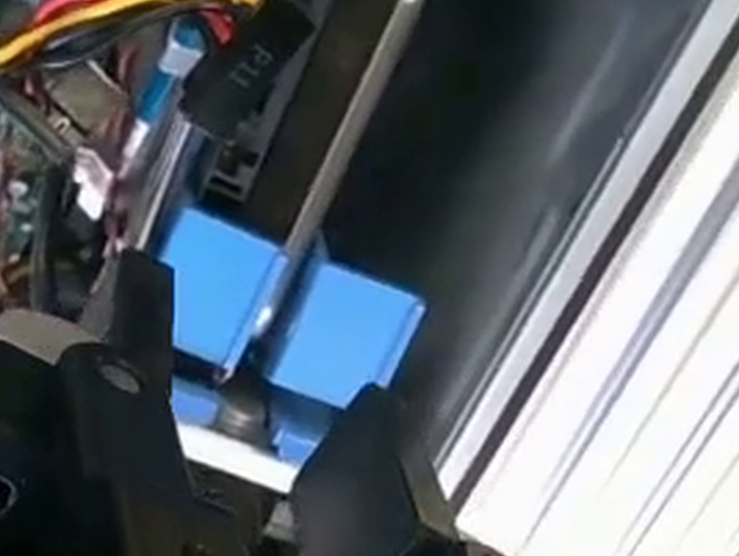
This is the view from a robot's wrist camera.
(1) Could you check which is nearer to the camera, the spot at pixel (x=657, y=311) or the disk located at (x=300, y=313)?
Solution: disk located at (x=300, y=313)
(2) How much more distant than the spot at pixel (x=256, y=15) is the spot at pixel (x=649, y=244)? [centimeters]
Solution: 23
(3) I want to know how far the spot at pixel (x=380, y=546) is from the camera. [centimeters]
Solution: 13
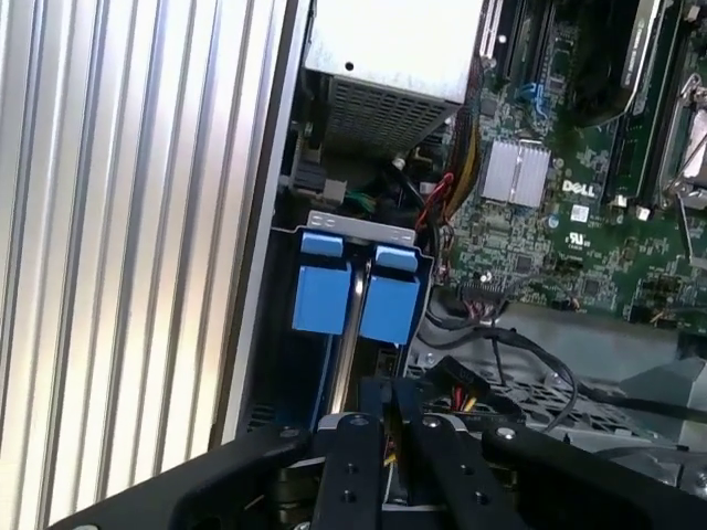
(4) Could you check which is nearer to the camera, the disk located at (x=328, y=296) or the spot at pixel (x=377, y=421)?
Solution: spot at pixel (x=377, y=421)
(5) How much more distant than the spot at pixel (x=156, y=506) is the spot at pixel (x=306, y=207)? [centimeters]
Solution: 12
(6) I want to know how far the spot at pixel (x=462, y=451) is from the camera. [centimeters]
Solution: 10
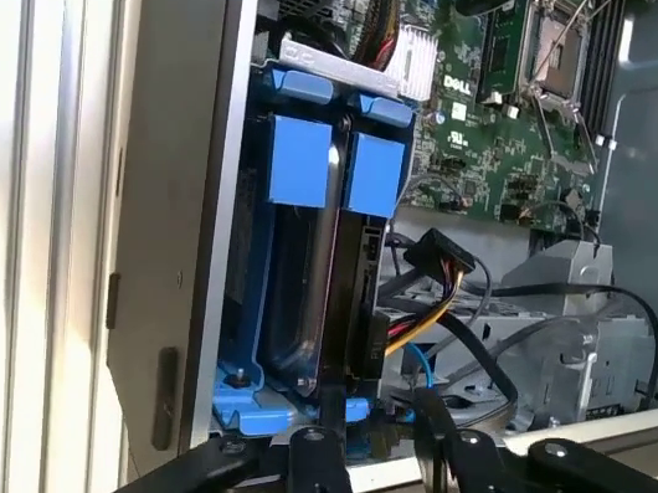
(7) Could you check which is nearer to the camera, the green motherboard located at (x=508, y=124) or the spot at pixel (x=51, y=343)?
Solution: spot at pixel (x=51, y=343)
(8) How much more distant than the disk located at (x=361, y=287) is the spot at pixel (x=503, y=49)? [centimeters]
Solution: 17
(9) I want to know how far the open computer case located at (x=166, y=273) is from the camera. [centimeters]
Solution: 16
